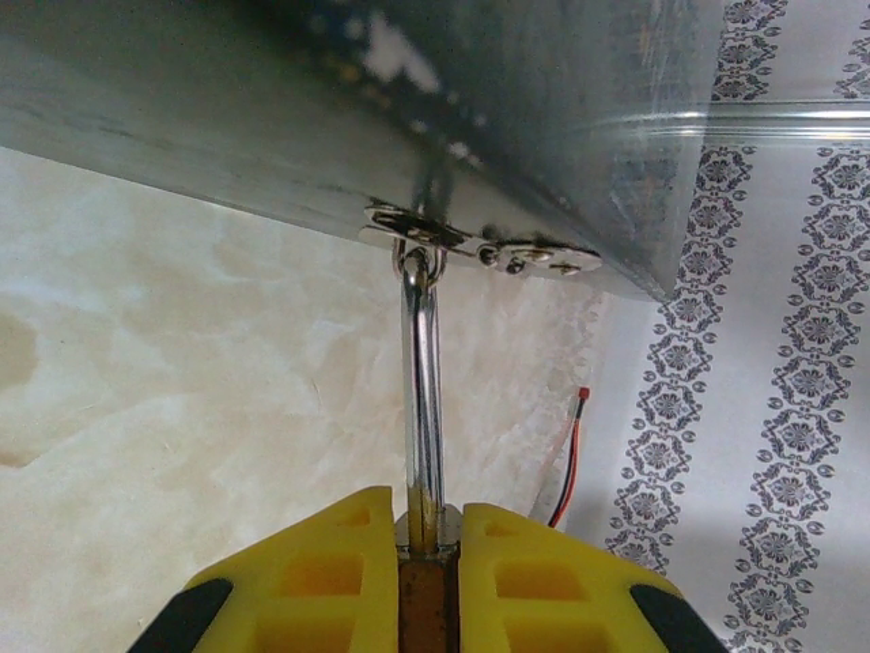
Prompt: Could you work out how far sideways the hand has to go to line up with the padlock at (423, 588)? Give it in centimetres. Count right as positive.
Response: -0.1

